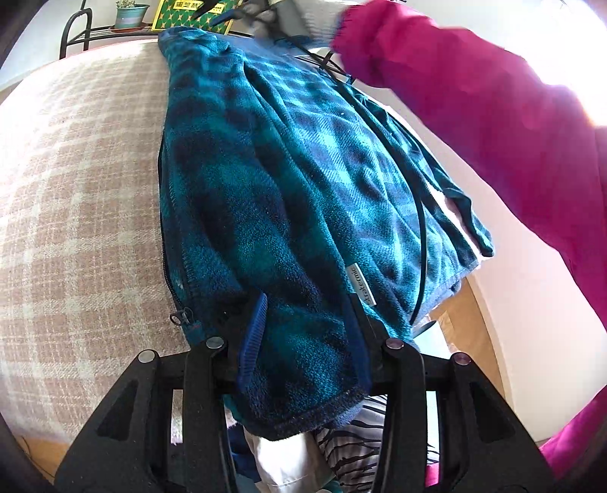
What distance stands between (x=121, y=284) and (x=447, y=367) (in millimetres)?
164

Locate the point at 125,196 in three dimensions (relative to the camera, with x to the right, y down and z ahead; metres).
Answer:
(-0.126, -0.032, 0.127)

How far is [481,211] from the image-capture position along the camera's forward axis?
0.92m

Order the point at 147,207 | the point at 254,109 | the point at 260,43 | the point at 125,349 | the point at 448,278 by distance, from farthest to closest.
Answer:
the point at 260,43, the point at 448,278, the point at 254,109, the point at 147,207, the point at 125,349

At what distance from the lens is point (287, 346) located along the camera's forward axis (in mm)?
105

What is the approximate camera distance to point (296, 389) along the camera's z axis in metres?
0.09

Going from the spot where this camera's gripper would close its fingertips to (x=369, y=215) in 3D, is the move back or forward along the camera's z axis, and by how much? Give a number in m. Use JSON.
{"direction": "forward", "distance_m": 0.094}

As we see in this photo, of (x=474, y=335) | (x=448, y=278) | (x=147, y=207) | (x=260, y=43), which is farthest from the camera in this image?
(x=474, y=335)

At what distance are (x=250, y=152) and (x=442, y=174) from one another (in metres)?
0.45

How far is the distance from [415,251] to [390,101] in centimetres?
142.8

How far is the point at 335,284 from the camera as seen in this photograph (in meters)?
0.13

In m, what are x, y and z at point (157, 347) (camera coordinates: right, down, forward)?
(-0.080, 0.057, 0.099)

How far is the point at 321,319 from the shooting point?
0.12 metres

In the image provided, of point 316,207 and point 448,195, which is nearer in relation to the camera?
point 316,207

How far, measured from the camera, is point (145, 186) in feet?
0.45

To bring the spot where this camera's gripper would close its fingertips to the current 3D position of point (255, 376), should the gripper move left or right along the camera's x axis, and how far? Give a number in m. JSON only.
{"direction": "left", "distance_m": 0.023}

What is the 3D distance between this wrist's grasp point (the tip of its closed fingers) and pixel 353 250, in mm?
48

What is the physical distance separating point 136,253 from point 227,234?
6.2 cm

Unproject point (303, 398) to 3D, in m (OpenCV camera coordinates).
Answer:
(0.000, 0.073, 0.092)

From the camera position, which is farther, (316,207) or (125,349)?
(316,207)

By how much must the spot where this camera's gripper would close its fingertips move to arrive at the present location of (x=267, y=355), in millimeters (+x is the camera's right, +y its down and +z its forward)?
(-17, 20, -28)

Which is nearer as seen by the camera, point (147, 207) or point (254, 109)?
point (147, 207)

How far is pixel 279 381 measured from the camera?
0.10 metres

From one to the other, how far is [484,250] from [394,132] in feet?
1.07

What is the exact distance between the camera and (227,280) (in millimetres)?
112

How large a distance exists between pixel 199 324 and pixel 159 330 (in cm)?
3.0

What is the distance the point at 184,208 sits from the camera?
0.12 metres
